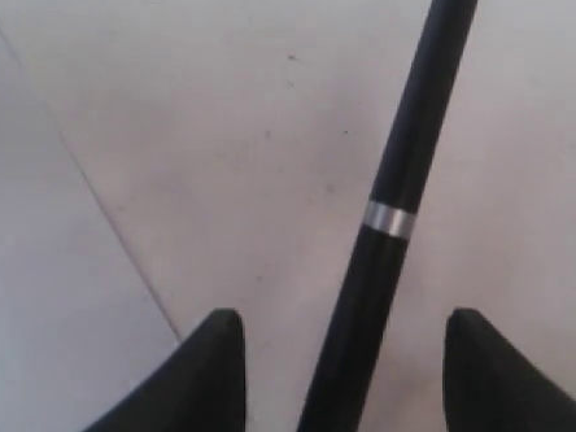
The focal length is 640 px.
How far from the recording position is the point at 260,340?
14.6 cm

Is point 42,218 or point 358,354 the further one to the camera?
point 42,218

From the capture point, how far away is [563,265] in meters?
0.14

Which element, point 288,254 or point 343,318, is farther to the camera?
point 288,254

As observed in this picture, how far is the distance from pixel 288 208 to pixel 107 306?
4.8 centimetres

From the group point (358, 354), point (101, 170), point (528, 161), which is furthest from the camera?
point (101, 170)

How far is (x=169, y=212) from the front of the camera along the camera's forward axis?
156mm

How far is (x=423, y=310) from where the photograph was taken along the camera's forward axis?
141mm

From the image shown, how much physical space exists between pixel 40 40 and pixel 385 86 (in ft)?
0.30

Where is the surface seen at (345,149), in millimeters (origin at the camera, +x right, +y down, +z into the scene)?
(13, -15, 148)

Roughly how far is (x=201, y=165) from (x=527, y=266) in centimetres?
7.9

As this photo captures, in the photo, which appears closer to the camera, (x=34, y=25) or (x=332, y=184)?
(x=332, y=184)

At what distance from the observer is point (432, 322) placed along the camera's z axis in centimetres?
14.0

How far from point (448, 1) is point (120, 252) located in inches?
3.66

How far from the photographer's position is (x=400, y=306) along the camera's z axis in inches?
5.58

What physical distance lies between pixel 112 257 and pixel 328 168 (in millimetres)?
55

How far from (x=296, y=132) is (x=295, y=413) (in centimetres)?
6.3

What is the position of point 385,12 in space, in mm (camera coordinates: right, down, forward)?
(24, -49, 151)

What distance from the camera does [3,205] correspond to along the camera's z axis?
16.5cm

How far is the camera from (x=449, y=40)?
0.12 metres

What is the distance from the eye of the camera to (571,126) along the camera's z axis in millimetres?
139

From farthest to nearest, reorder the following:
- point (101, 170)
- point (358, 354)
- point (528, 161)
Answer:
point (101, 170) → point (528, 161) → point (358, 354)

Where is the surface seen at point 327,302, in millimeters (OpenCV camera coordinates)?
(9, 19, 144)
